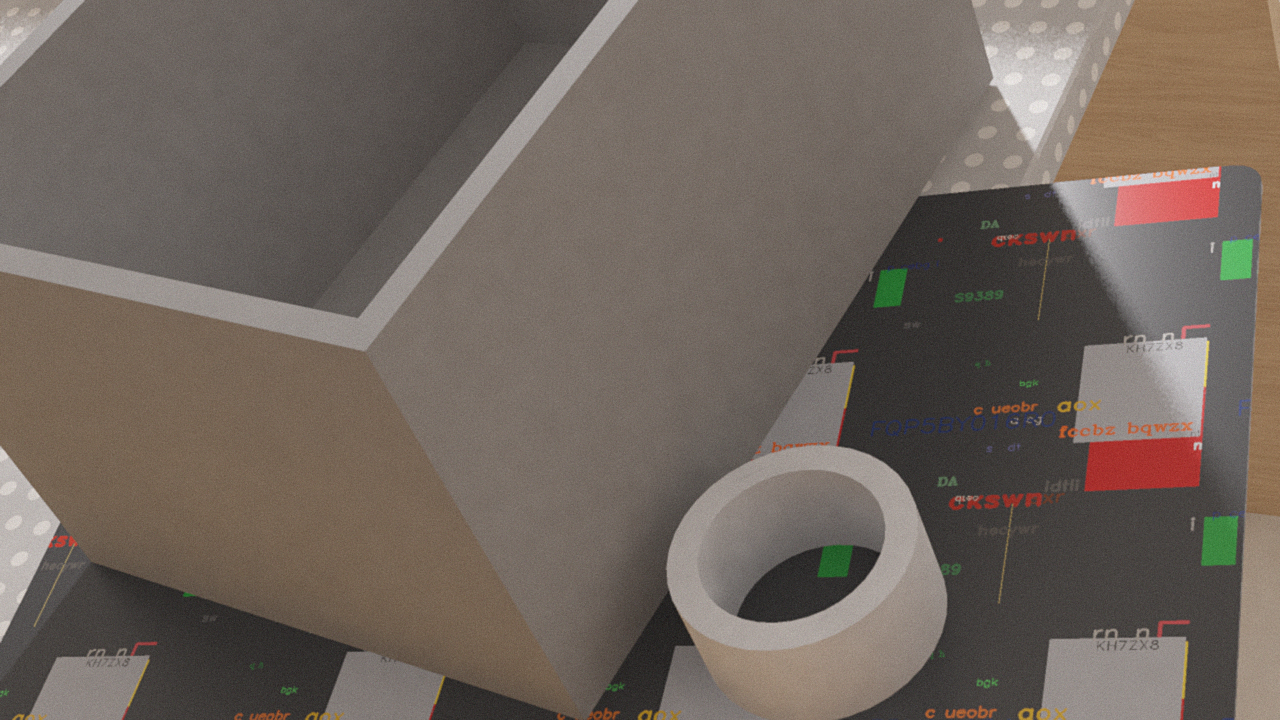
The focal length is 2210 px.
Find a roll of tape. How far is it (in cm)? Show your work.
Location: (784, 525)
Endpoints: (749, 462), (871, 706)
Span in the image = sqrt((871 - 749)^2 + (706 - 462)^2) = 273 px
Actual span: about 11.1 cm
Depth = focal length * actual span / span in the image = 2210 * 11.1 / 273 = 89.9 cm
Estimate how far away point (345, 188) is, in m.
1.147
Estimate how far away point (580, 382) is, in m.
0.854
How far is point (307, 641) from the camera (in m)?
0.979
